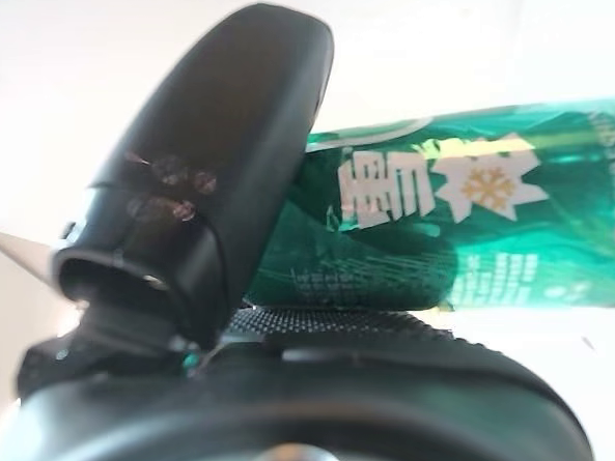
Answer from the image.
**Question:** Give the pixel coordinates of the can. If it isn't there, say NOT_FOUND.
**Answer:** (473, 236)

